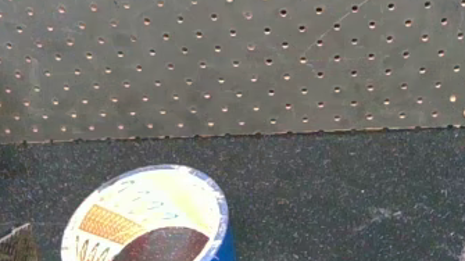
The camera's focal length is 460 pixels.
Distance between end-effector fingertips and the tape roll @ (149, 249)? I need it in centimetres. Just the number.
21.1
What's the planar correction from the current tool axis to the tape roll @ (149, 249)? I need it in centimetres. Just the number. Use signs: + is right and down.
[-6.7, 15.2]
